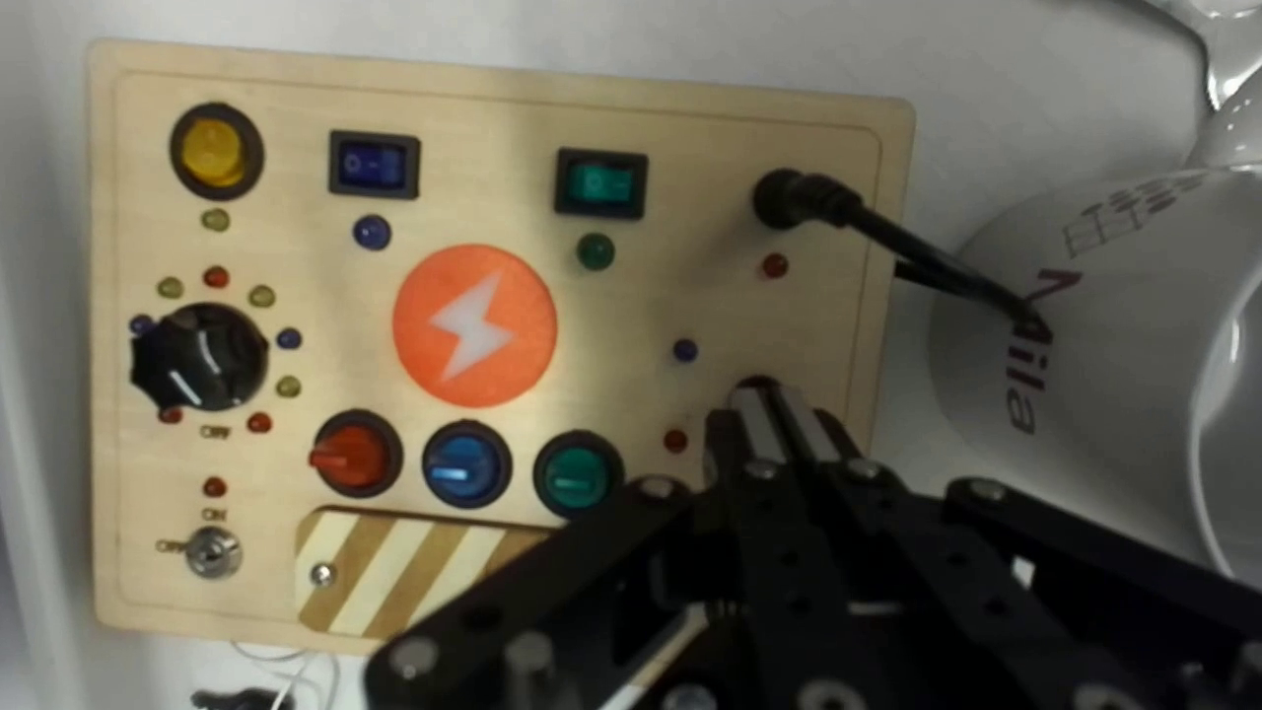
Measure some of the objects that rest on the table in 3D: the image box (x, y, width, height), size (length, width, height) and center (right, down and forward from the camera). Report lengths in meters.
- black plastic part: [752, 169, 294, 159]; [0.051, 0.011, 0.069]; [0.050, -0.023, 0.159] m
- black plastic part: [131, 303, 137, 108]; [0.023, 0.023, 0.042]; [-0.099, -0.002, 0.183] m

